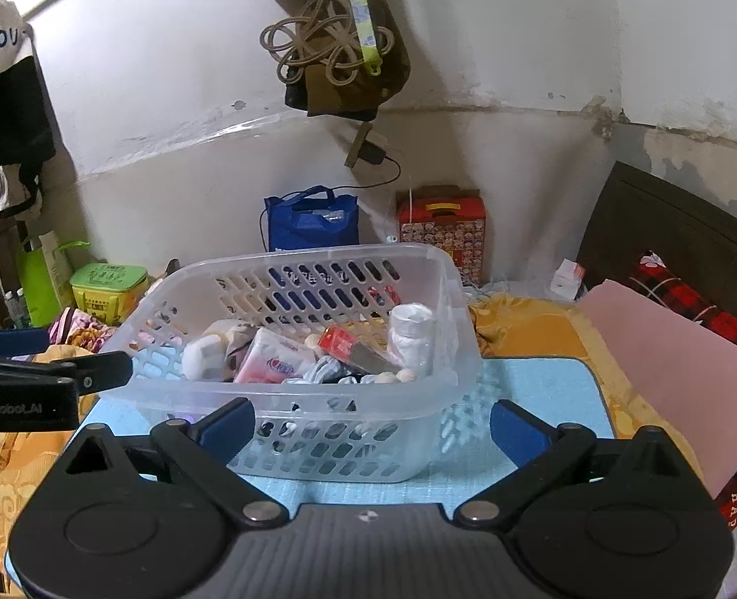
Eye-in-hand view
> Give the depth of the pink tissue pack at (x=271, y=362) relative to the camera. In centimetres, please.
29.1
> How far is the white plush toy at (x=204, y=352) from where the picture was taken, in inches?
11.5
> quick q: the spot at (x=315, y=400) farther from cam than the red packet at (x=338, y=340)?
No
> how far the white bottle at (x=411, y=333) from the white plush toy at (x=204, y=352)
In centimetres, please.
17.9
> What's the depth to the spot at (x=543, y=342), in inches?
29.5
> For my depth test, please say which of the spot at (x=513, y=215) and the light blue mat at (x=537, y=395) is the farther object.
spot at (x=513, y=215)
